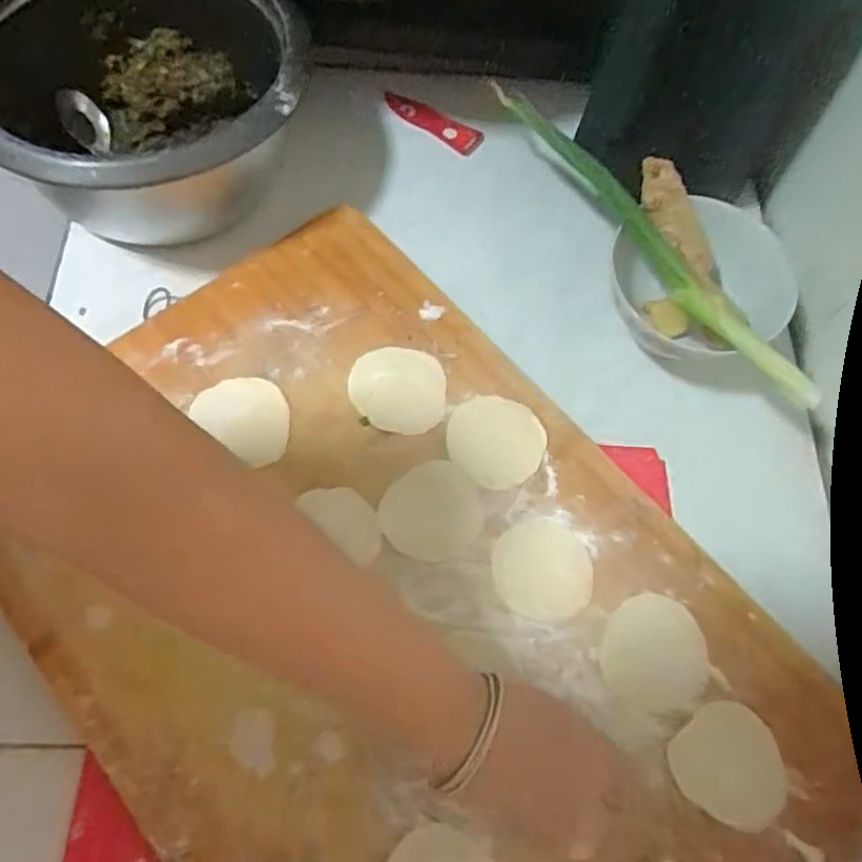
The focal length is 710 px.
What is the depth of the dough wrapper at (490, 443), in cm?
50.1
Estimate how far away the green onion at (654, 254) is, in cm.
52.0
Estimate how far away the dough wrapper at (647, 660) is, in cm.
45.2
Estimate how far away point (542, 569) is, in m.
0.468
